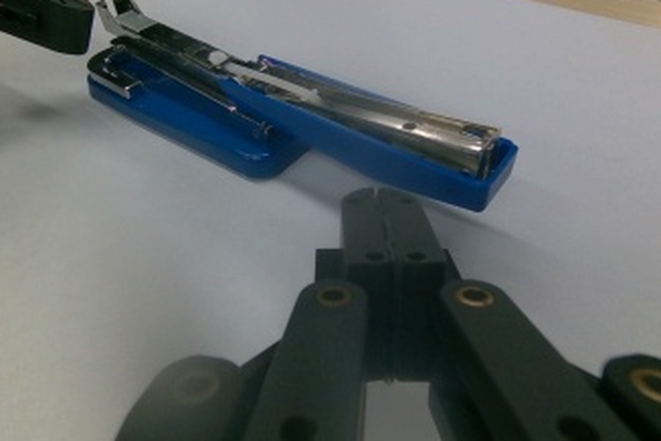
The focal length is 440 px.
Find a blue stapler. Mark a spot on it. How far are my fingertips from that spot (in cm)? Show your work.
Where the fingertips would meet: pixel (371, 223), depth ≈ 11.2 cm
Blue stapler: pixel (253, 112), depth ≈ 17.4 cm
Forward = object depth - fingertip depth = 17.4 - 11.2 = 6.2 cm
Right of the fingertips ≈ -4.2 cm
Down from the fingertips ≈ -4.0 cm
Distance = √(forward² + right² + down²) = √(6.2² + (-4.2)² + (-4.0)²) = 8.5 cm
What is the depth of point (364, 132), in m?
0.147
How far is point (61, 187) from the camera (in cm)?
18.2
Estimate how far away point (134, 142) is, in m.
0.201
